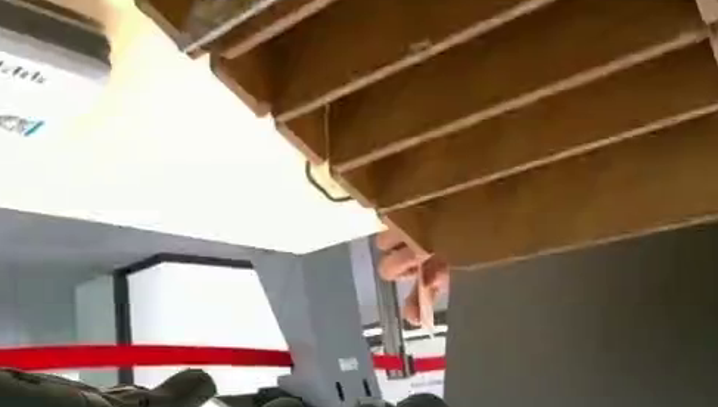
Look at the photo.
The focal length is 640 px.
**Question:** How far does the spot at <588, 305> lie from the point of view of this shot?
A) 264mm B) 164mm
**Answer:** A

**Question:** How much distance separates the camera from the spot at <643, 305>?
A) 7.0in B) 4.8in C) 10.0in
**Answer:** C

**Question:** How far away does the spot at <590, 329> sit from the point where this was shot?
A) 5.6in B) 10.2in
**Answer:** B

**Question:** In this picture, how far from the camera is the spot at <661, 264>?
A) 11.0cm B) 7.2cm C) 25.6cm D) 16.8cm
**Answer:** C

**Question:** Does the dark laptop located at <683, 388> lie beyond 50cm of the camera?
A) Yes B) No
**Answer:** B

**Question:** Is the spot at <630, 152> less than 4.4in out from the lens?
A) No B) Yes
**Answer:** A

